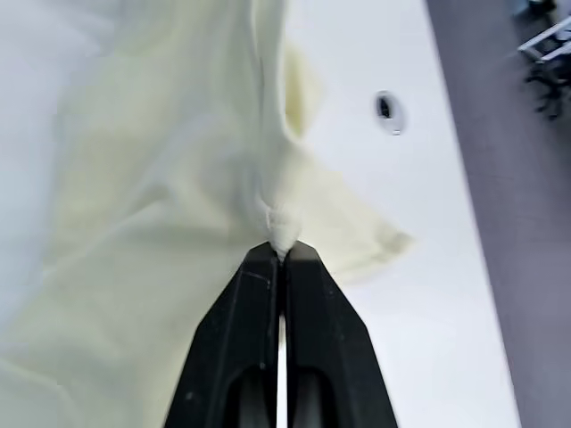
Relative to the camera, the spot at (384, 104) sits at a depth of 35 cm.
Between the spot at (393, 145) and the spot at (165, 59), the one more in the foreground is the spot at (165, 59).
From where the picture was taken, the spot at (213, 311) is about 6 cm away.
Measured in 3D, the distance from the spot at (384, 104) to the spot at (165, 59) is 27 cm.
